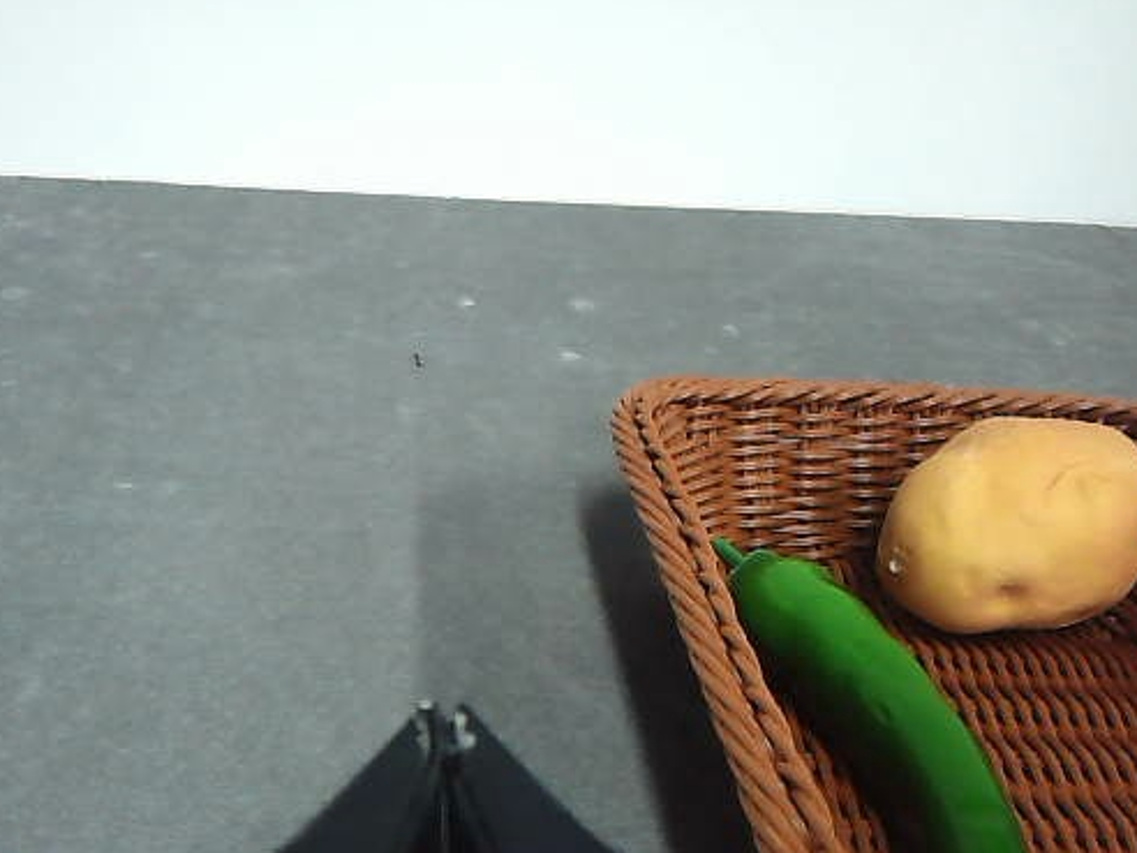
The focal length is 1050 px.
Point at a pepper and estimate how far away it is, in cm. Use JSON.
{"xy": [879, 722], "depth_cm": 25.7}
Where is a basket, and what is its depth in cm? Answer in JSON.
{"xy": [682, 553], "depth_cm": 27.0}
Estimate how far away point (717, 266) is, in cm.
64.6
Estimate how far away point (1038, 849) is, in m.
0.259
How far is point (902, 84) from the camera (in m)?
0.707
